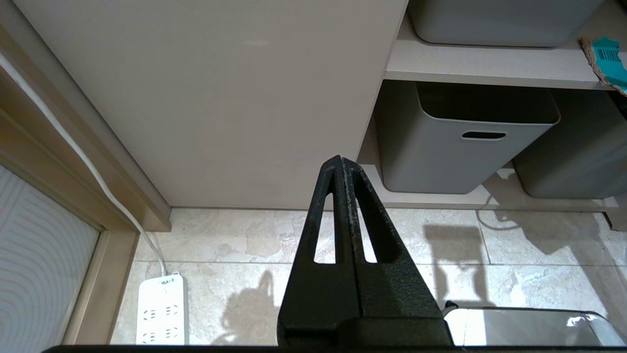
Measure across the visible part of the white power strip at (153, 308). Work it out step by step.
Physical size ≈ 10.3 cm
Endpoints: (137, 308), (185, 308)
Size in pixels = 185 − 137 = 48 px
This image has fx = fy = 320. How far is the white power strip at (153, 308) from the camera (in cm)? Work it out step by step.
Depth = focal length × physical size / size in pixels = 320 × 10.3 / 48 = 68.7 cm
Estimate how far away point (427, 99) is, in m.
0.832
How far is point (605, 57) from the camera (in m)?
0.478
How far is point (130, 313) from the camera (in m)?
0.703
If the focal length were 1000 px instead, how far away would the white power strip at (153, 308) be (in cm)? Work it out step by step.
Depth = focal length × physical size / size in pixels = 1000 × 10.3 / 48 = 214.6 cm
